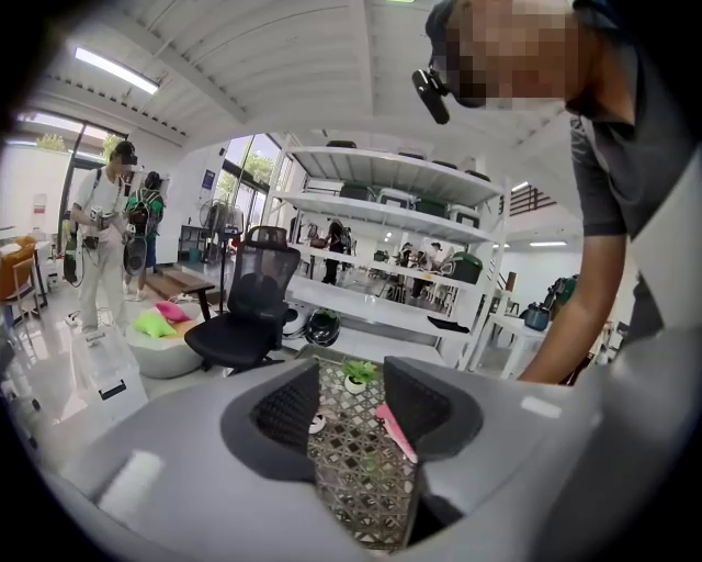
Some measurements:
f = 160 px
**Question:** What depth would a depth sensor at the camera report for the spot at pixel (x=393, y=209)?
1) 112.5 centimeters
2) 65.3 centimeters
3) 37.9 centimeters
**Answer:** 1

**Question:** Tell me: the spot at pixel (x=213, y=325) or the spot at pixel (x=256, y=301), which is nearer the camera?
1) the spot at pixel (x=213, y=325)
2) the spot at pixel (x=256, y=301)
**Answer:** 1

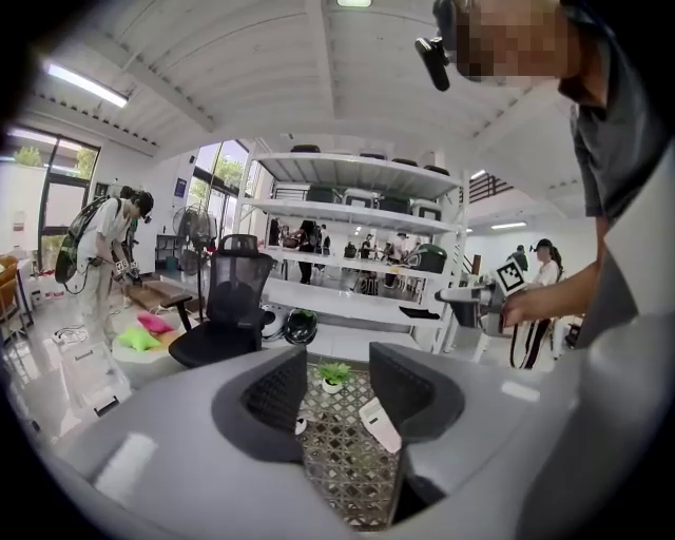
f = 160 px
**Question:** What depth would a depth sensor at the camera report for the spot at pixel (x=355, y=262)?
1) 66.4 centimeters
2) 121.2 centimeters
**Answer:** 2

**Question:** Tell me: the spot at pixel (x=305, y=288) or the spot at pixel (x=215, y=242), which is nearer the camera?
1) the spot at pixel (x=215, y=242)
2) the spot at pixel (x=305, y=288)
**Answer:** 2

